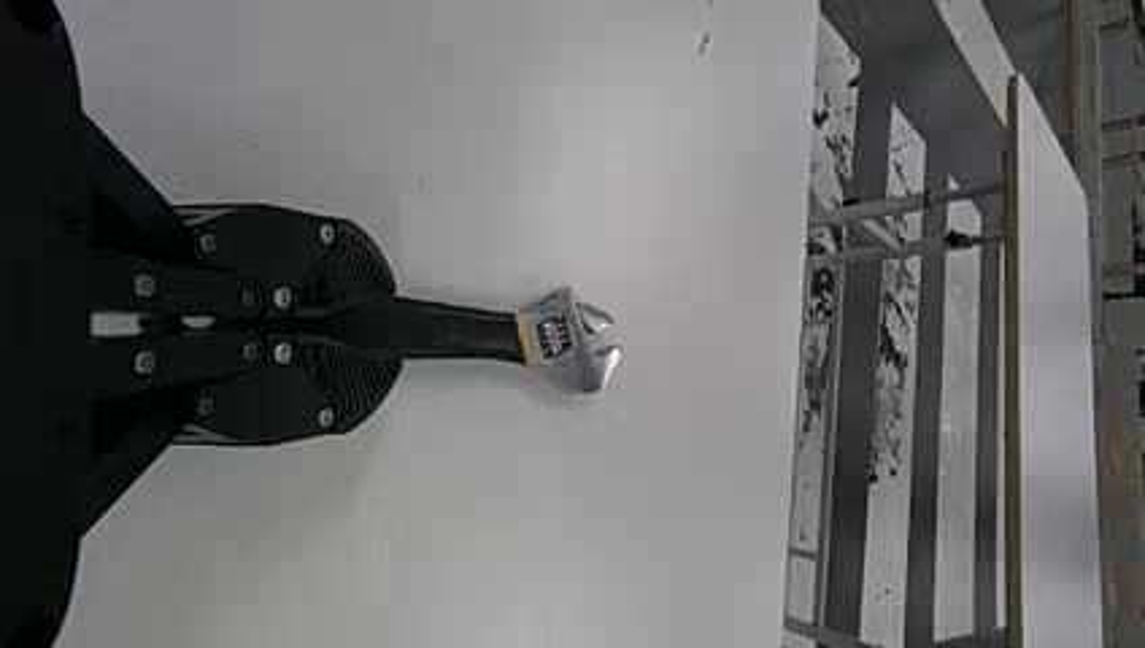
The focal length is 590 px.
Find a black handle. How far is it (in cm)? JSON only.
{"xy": [411, 330], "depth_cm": 21.6}
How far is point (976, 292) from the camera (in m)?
3.19
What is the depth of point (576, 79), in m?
0.30
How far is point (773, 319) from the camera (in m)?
0.41
